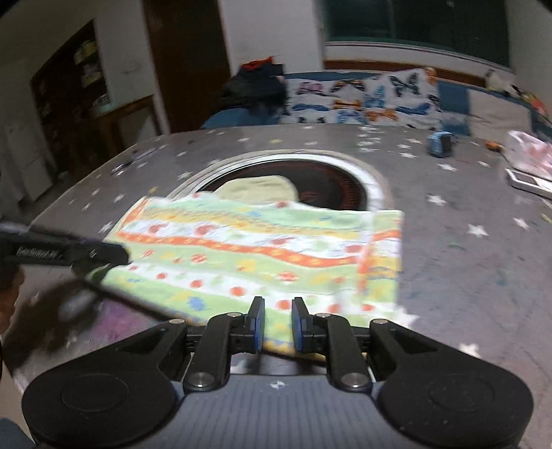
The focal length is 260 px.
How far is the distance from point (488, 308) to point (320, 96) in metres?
1.871

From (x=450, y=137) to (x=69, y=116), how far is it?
4.529m

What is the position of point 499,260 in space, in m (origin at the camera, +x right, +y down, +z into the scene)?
(0.221, 0.032, 0.188)

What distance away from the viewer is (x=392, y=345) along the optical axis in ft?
0.217

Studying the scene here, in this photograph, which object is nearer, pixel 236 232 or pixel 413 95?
pixel 236 232

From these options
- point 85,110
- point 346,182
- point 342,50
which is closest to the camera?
point 346,182

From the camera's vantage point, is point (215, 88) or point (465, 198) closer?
point (465, 198)

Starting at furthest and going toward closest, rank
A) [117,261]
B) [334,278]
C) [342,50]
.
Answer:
1. [342,50]
2. [117,261]
3. [334,278]

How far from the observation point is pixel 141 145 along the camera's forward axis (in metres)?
0.738

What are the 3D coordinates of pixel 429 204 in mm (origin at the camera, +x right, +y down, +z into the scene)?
(184, -26, 277)

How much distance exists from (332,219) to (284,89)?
5.941 ft

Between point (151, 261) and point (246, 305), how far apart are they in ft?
0.377

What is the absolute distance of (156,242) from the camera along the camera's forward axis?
0.249 m

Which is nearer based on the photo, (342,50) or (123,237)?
(123,237)

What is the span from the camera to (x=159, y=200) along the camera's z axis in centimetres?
32.4

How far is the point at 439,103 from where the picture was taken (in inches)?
59.49

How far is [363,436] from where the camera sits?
36mm

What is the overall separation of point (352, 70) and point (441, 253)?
2255 millimetres

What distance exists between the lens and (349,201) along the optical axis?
307 millimetres

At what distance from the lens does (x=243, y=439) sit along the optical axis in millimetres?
36

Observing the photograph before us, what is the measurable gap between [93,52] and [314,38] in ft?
9.170

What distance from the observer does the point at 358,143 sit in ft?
1.514

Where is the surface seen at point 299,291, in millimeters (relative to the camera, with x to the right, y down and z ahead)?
(18, 49, 189)
